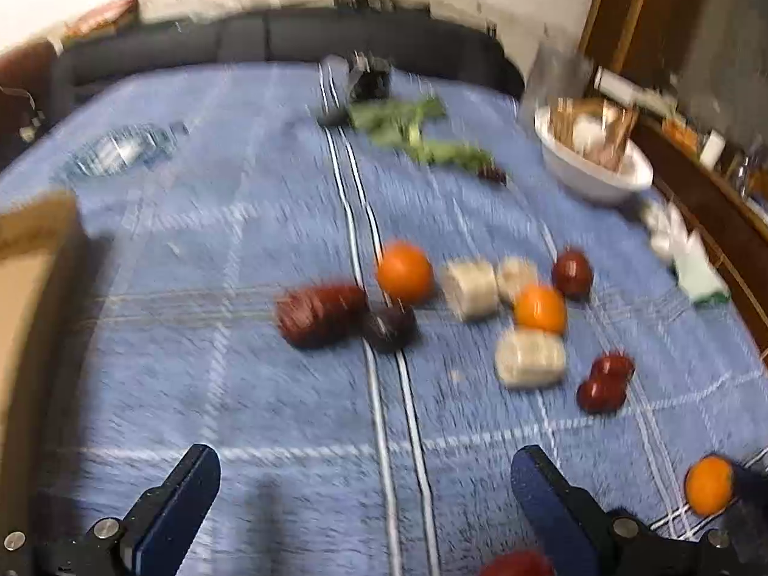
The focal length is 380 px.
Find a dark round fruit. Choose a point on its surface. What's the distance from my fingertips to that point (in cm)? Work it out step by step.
Where the fingertips would meet: at (365, 439), depth: about 13.1 cm
Dark round fruit: at (390, 329), depth: about 17.5 cm
Ahead = object depth - fingertip depth = 17.5 - 13.1 = 4.4 cm
Right of the fingertips: about 1.2 cm
Down from the fingertips: about -4.1 cm
Straight-line distance = sqrt(ahead^2 + right^2 + down^2) = sqrt(4.4^2 + 1.2^2 + (-4.1)^2) = 6.1 cm
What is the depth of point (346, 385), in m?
0.170
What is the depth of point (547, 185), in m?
0.329
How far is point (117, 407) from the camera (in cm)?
14.3
